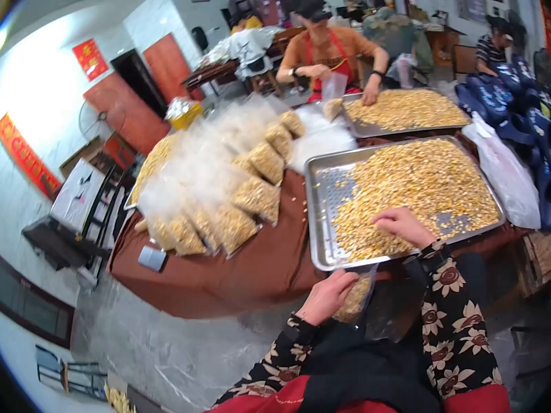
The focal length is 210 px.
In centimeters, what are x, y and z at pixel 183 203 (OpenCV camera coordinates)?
(-30.1, -0.7, 65.1)

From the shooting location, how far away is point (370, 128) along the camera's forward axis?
756 millimetres

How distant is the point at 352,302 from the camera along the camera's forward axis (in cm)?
44.7

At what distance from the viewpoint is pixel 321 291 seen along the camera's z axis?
0.37 metres

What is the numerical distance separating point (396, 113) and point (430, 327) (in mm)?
846

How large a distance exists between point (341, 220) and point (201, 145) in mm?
569

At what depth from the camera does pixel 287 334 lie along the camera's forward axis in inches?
13.58

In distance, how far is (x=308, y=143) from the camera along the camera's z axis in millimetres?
832

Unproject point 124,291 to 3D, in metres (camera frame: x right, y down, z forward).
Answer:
(-1.609, 0.921, 1.703)

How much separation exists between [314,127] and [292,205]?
0.44m

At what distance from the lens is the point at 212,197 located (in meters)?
0.64

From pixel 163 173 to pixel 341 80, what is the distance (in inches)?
31.73

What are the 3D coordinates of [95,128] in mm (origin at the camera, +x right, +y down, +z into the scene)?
(-2544, -1042, 2012)

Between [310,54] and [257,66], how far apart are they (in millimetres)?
1945

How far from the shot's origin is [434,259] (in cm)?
30.1

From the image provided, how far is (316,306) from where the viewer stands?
0.36 meters

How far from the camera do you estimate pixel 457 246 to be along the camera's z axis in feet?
1.29

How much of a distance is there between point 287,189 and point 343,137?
326 millimetres
